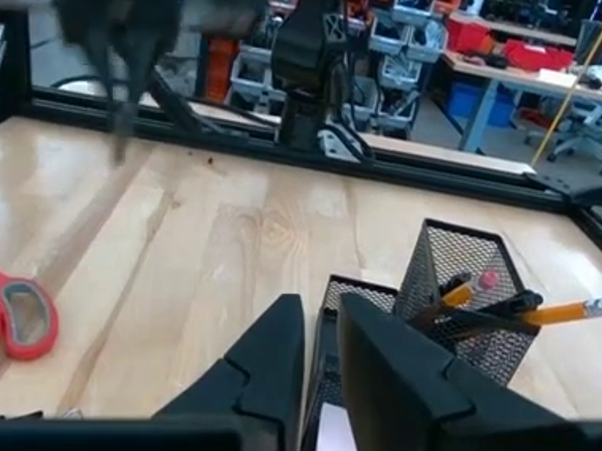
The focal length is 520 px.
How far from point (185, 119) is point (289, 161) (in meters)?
0.138

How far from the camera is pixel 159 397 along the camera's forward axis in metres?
0.300

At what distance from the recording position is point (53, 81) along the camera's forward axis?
2.094 ft

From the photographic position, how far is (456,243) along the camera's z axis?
1.119 feet

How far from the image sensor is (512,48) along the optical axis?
7.298 feet

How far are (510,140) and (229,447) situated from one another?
3759 millimetres

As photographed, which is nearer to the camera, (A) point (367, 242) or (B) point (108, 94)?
(B) point (108, 94)

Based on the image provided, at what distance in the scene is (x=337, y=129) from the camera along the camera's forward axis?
2.162ft

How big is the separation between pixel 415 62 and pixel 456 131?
1418 millimetres

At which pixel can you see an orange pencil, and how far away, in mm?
[559, 315], 223 mm

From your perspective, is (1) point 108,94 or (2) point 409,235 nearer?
(1) point 108,94

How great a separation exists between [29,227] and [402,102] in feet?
6.274

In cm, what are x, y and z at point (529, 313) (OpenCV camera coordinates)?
(10.6, 4.1, 24.5)

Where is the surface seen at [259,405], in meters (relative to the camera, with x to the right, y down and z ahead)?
(-0.005, 0.022, 0.061)

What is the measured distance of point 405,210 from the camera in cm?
59.8

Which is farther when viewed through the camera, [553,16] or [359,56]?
[553,16]

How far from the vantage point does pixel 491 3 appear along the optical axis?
139.55 inches

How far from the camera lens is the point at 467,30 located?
87.68 inches
